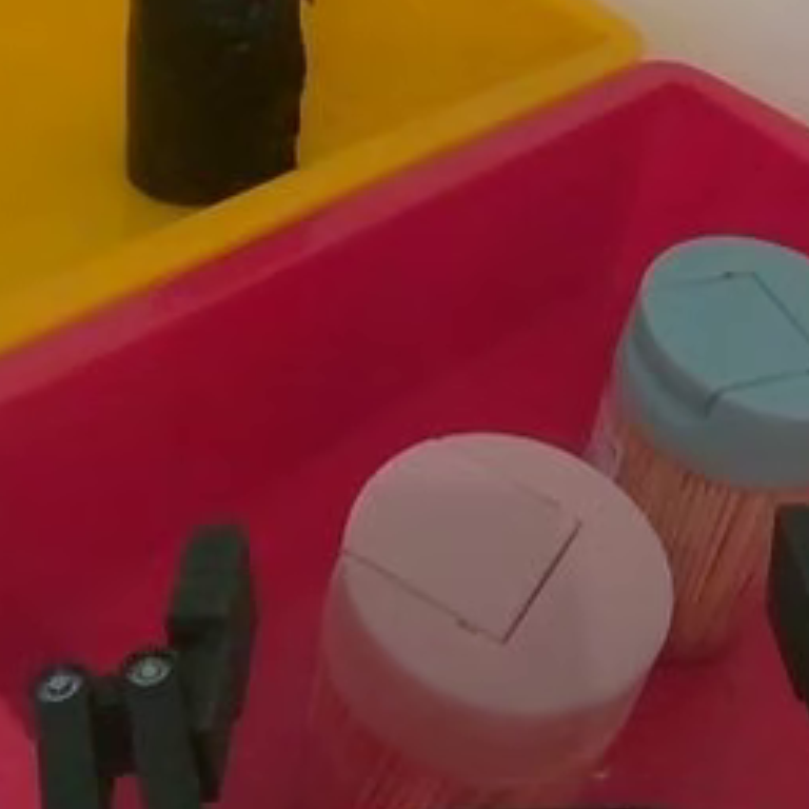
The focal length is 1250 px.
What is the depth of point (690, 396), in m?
0.221
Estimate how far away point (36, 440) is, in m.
0.217
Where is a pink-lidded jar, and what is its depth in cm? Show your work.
Location: (491, 592)
Endpoints: (325, 625), (644, 672)
Span in the image = √((644 - 325)² + (672 - 625)²) = 322 px
Physical span ≈ 4.5 cm
Distance from the camera = focal length × physical span / span in the image = 1250 × 4.5 / 322 = 17.5 cm
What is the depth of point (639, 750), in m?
0.252
